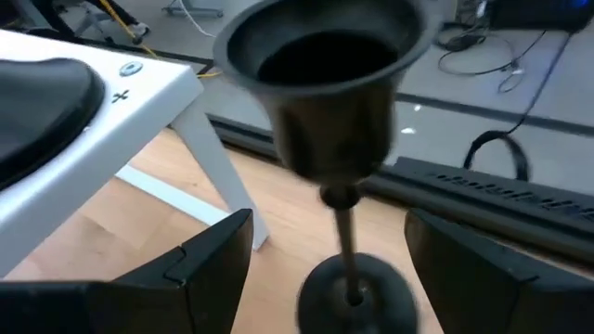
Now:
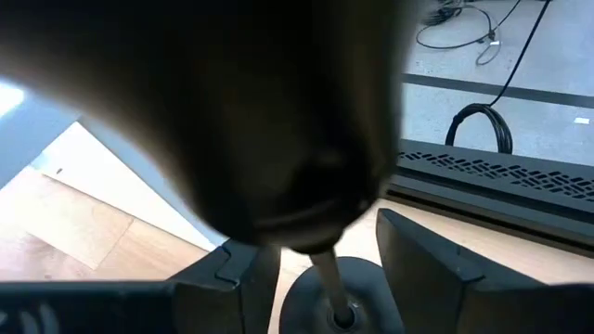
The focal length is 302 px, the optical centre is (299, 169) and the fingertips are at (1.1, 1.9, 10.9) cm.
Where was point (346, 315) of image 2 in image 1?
[356, 296]
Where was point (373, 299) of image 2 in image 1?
[381, 289]
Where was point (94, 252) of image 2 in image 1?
[138, 235]
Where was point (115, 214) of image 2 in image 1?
[161, 206]
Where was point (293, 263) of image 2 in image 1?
[311, 255]
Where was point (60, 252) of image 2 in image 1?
[111, 234]
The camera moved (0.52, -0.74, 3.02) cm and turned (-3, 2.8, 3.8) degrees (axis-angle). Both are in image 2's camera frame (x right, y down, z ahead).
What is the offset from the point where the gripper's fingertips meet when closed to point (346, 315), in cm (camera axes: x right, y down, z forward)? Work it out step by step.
Match in image 1: (356, 296)
Lens distortion: small
With the camera's turn undone = (356, 296) rotated by (3, -2.8, -3.8) degrees = (347, 273)
Disparity in y = 273 − 315 = -42 px
Pixels from centre = 273 − 169 = 104 px
Depth = (focal length × move down − pixels from centre × move ahead) / disparity = (302 × (-0.74) − 104 × 3.02) / (-42) = (-223.48 − 314.08) / (-42) = -537.56 / (-42) = 12.8 cm
Right of the camera = (x − centre x) × depth / focal length = (346 − 299) × 12.8 / 302 = 2.0 cm
Down from the camera = (y − centre y) × depth / focal length = (315 − 169) × 12.8 / 302 = 6.2 cm
From the fingertips = (right, down, depth) − fingertips = (2.0, 6.2, 12.8) − (1.1, 1.9, 10.9) = (0.9, 4.3, 1.9) cm
Between the fingers? no
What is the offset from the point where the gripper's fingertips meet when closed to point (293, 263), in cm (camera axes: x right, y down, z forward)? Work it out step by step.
Match in image 1: (311, 255)
Lens distortion: small
With the camera's turn undone = (311, 255) rotated by (3, -2.8, -3.8) degrees = (301, 238)
Disparity in y = 238 − 263 = -25 px
Pixels from centre = 238 − 169 = 69 px
Depth = (focal length × move down − pixels from centre × move ahead) / disparity = (302 × (-0.74) − 69 × 3.02) / (-25) = (-223.48 − 208.38) / (-25) = -431.86 / (-25) = 17.3 cm
Right of the camera = (x − centre x) × depth / focal length = (293 − 299) × 17.3 / 302 = -0.3 cm
Down from the camera = (y − centre y) × depth / focal length = (263 − 169) × 17.3 / 302 = 5.4 cm
From the fingertips = (right, down, depth) − fingertips = (-0.3, 5.4, 17.3) − (1.1, 1.9, 10.9) = (-1.4, 3.5, 6.4) cm
Between the fingers? no
